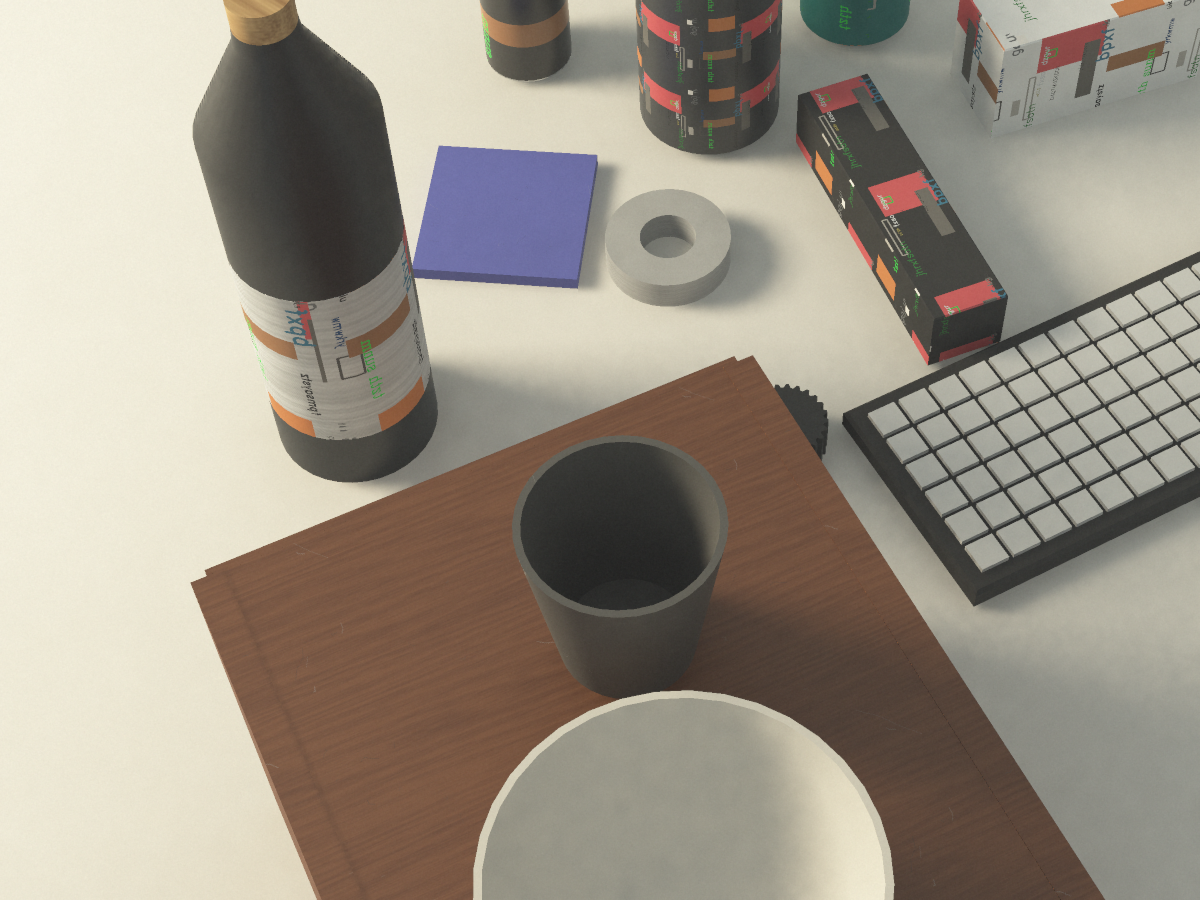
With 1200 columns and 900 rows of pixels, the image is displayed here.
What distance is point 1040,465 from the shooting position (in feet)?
3.624

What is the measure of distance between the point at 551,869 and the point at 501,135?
0.617 m

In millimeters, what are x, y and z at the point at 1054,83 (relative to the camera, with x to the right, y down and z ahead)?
(265, -214, 1238)

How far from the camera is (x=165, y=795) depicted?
103.8 cm

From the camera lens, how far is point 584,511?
2.682 ft

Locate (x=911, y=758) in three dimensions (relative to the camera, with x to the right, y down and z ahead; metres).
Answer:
(0.119, 0.117, 0.806)

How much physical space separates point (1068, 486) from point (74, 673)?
1.703 feet

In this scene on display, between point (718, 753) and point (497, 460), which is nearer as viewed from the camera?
point (718, 753)

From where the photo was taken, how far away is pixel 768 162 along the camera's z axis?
1256 mm

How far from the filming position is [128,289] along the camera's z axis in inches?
48.15

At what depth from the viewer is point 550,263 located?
1209mm

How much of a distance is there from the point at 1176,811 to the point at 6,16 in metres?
0.867

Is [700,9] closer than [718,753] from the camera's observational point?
No

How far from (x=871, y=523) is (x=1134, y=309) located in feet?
0.644

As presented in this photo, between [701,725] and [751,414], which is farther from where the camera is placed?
[751,414]

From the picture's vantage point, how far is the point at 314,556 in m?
0.870

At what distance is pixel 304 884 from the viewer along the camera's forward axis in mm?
1008
